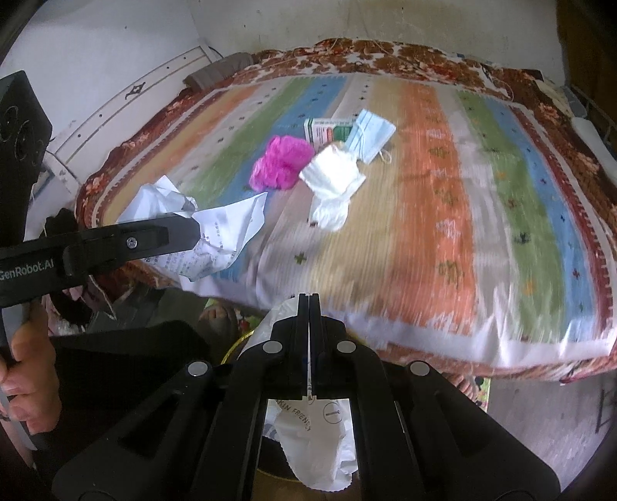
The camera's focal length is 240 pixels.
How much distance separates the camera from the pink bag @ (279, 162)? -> 36.4 centimetres
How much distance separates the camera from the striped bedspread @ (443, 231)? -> 29.3 centimetres
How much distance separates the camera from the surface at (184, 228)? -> 10.9 centimetres
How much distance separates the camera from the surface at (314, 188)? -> 34.6 centimetres
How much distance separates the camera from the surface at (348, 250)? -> 29.9 centimetres
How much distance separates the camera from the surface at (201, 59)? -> 105.9 centimetres
